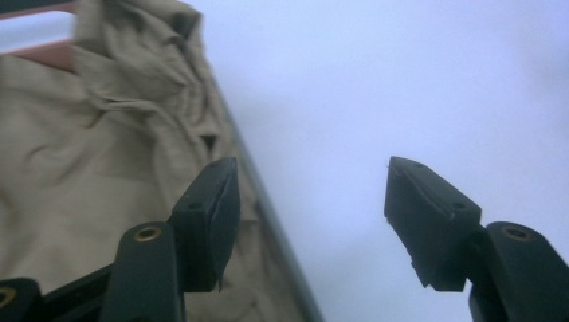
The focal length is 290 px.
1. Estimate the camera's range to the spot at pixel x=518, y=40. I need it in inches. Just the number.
13.7
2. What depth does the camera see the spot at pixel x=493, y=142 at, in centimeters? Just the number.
29.3
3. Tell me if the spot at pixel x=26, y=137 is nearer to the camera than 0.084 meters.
No
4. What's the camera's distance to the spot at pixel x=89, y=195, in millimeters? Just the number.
195
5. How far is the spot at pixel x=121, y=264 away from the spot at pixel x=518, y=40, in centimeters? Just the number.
46.0
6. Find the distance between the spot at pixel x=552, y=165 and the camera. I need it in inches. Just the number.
11.7
